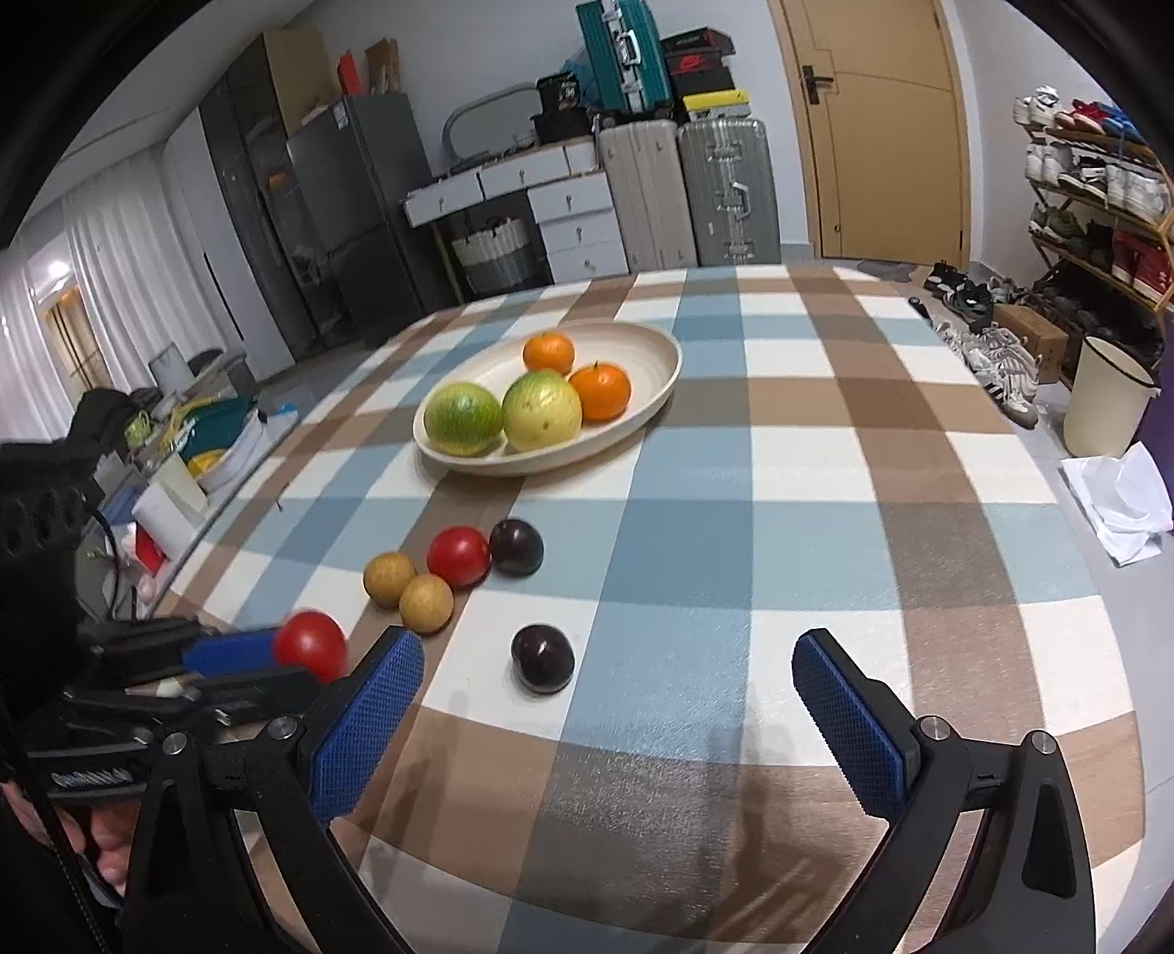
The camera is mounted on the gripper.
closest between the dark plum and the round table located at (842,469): The dark plum.
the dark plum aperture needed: 2.4 cm.
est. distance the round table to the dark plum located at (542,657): 18.0 cm.
